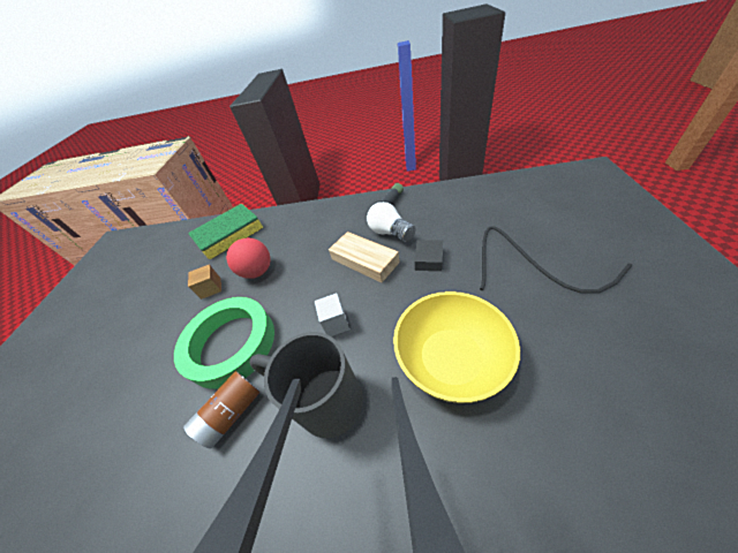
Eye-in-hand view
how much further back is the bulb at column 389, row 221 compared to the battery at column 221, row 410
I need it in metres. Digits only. 0.133
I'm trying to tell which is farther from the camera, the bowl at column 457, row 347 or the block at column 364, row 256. block
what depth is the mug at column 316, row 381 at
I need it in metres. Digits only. 0.295
